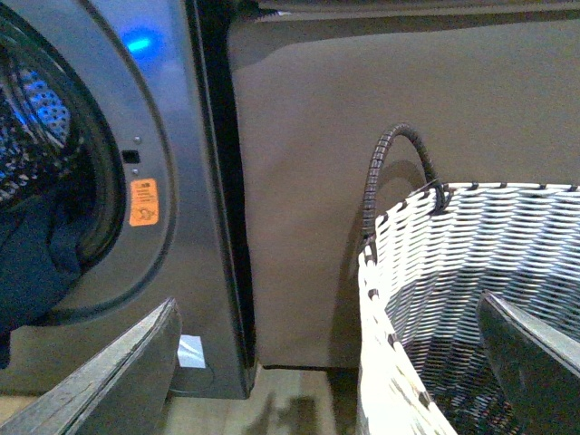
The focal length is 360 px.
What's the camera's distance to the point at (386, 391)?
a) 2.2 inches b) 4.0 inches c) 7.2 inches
c
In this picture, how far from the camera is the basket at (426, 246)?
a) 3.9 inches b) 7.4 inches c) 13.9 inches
c
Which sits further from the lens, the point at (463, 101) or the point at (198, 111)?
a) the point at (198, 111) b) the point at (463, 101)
a
